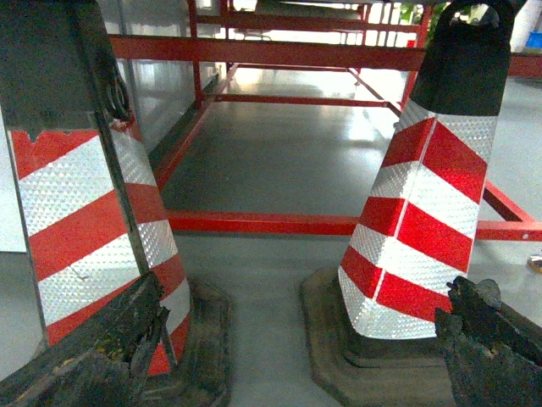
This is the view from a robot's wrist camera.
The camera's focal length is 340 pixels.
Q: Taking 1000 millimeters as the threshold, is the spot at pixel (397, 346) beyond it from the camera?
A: No.
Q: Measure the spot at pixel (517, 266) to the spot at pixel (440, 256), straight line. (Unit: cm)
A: Around 60.6 centimeters.
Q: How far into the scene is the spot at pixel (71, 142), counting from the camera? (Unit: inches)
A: Around 15.0 inches.
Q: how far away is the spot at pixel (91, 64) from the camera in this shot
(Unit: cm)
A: Around 36.2 centimeters.
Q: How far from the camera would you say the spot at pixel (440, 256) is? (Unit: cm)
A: Around 56.3 centimeters.
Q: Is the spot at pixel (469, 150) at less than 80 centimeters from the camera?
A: Yes.
